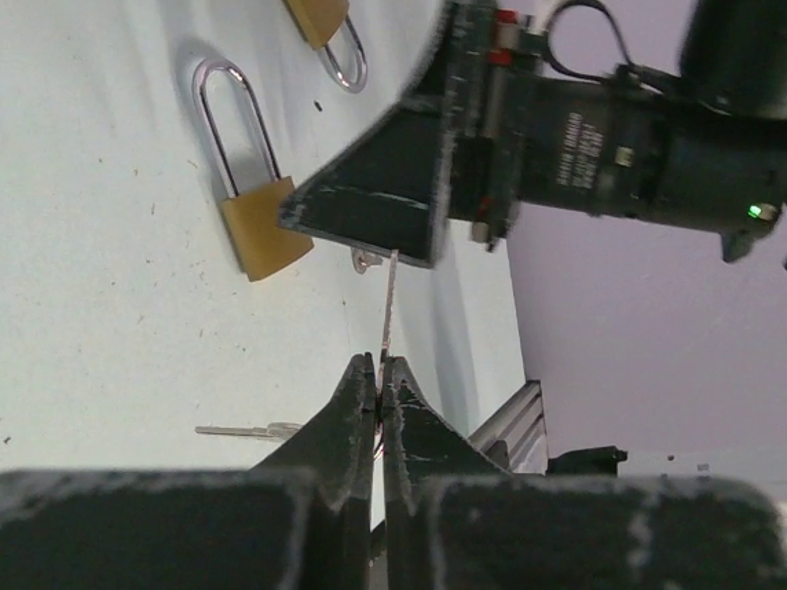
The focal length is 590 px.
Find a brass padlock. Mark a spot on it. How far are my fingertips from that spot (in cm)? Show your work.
Where the fingertips would meet: pixel (381, 371), depth: about 14.9 cm
Brass padlock: pixel (268, 246), depth: about 32.0 cm
Forward = object depth - fingertip depth = 32.0 - 14.9 = 17.1 cm
Right of the fingertips: about -6.3 cm
Down from the fingertips: about -4.5 cm
Distance = sqrt(forward^2 + right^2 + down^2) = sqrt(17.1^2 + (-6.3)^2 + (-4.5)^2) = 18.8 cm
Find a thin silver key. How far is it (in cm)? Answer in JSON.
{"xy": [260, 432], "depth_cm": 31.4}
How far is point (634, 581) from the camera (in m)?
0.03
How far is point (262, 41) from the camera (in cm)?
35.8
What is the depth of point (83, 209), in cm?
23.7
